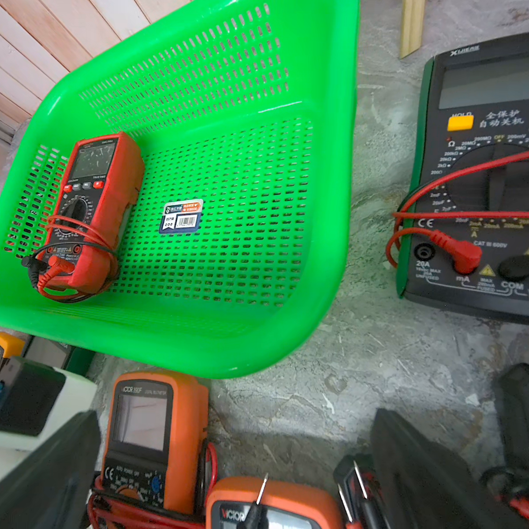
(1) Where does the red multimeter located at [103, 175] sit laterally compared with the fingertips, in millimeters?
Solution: Left by 151 millimeters
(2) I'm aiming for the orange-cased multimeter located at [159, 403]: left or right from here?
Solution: Left
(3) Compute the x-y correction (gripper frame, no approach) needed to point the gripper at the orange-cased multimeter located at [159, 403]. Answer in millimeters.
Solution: Left by 58 millimeters, then down by 93 millimeters
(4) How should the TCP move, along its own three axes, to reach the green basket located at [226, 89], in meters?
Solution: Left by 0.014 meters, then up by 0.099 meters, then forward by 0.272 meters
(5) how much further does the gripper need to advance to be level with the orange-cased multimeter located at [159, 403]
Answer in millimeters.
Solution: 85 millimeters
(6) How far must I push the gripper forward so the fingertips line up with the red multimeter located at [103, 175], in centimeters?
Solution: 26.8 centimeters
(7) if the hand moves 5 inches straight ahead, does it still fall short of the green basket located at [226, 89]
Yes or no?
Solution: Yes
